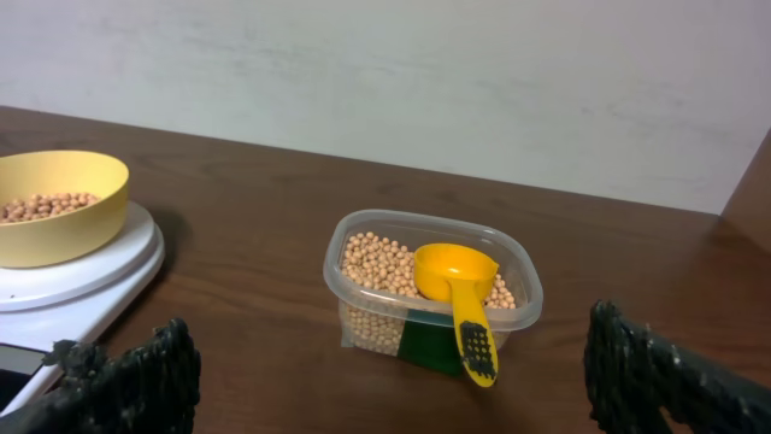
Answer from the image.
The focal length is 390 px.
Query: What forward advance puts the fingertips level with the bowl at (43, 241) in inches? Digits only.
Result: 6.1
Query: Check the distance from my fingertips to the yellow plastic scoop at (459, 283). [inches] Digits only.
Result: 7.3
Query: How far forward of the tool tip is the scale at (65, 299), along the tool axis in inches? Digits only.
Result: 5.7
Query: Where does the scale at (65, 299) sit laterally compared with the fingertips in inches? Digits only. Positive means right.
Result: -8.7
